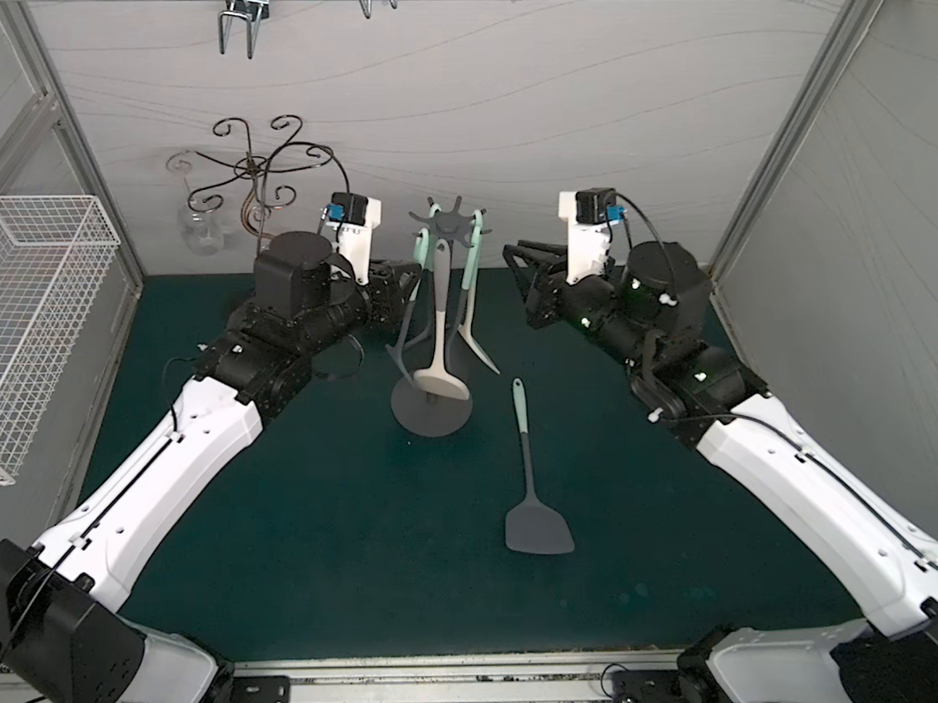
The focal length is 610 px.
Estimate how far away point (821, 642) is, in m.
0.521
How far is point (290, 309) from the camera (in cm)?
53.8
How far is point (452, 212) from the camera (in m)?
0.751
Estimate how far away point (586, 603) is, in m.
0.839
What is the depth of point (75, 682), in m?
0.401
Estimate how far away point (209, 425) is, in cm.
49.1
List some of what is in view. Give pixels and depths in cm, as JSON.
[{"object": "grey spatula mint handle", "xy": [533, 527], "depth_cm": 88.6}]
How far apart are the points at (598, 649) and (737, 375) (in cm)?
46.9
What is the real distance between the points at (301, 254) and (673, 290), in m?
0.314
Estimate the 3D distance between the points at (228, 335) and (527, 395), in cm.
61.9
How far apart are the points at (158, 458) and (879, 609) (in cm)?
53.3
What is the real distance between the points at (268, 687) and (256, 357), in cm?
48.4
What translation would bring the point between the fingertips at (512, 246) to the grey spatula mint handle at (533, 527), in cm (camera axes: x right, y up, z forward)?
6.5, -38.3, 19.3
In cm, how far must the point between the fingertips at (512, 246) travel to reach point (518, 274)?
4.2
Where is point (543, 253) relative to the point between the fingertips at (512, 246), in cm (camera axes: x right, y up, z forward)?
2.2, -1.5, -5.7
